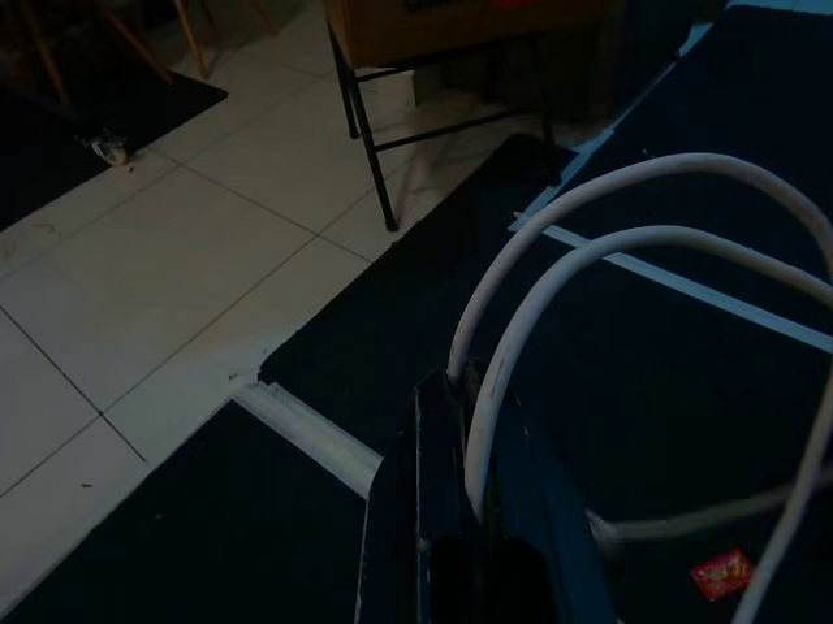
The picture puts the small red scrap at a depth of 63.5cm.
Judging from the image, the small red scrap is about 6.8cm long.
